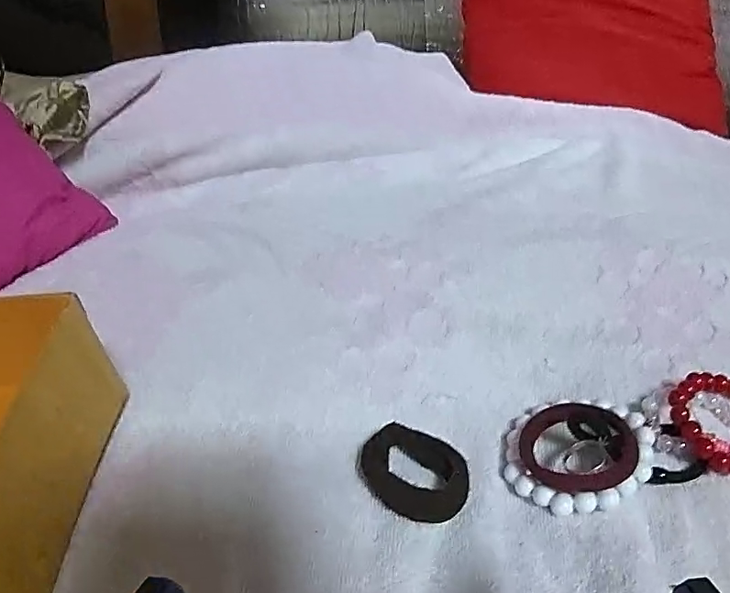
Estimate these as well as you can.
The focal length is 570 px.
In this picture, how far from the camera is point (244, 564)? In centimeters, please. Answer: 18.7
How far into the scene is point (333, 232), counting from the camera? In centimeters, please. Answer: 38.4
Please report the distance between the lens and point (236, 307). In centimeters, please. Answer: 31.8
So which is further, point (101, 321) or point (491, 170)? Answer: point (491, 170)
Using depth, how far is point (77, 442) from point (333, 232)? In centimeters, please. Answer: 22.4
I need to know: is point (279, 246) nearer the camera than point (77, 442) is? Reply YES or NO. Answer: NO
